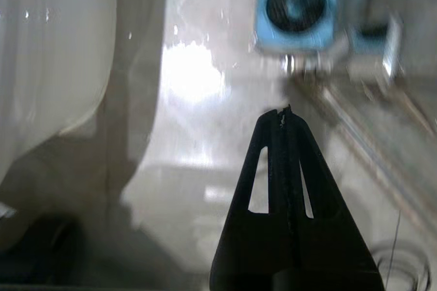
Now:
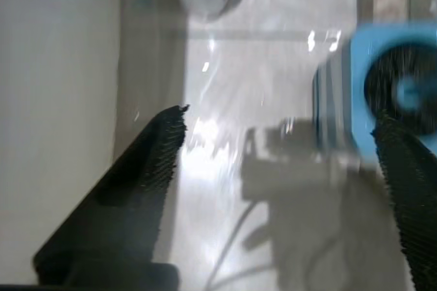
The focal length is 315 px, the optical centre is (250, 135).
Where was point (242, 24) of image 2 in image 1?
out of view
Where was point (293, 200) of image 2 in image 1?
[240, 84]
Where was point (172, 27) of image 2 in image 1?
out of view
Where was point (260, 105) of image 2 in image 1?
[219, 16]
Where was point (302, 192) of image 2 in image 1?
[247, 79]
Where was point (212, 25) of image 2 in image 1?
out of view
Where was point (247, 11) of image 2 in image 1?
out of view
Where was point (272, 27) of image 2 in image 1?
out of view
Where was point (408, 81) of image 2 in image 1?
out of view
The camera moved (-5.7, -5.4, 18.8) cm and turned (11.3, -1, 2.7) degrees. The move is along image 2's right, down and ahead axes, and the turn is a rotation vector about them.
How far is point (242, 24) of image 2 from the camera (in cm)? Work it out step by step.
Same point in image 1: out of view, so can't triangulate
Depth by eye ≈ 33.4 cm
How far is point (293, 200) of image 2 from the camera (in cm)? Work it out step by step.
Same point in image 1: (240, 84)
Lens distortion: small
Corrected for the turn = (240, 84) rotated by (-11.3, 1, -2.7) degrees = (245, 147)
Parallax in y = 147 - 200 = -53 px
Pixels from centre = 147 - 135 = 12 px
Depth = (focal length * move down - pixels from centre * move ahead) / parallax = (315 * (-5.4) - 12 * 18.8) / (-53) = (-1701 - 225.6) / (-53) = -1926.6 / (-53) = 36.4 cm
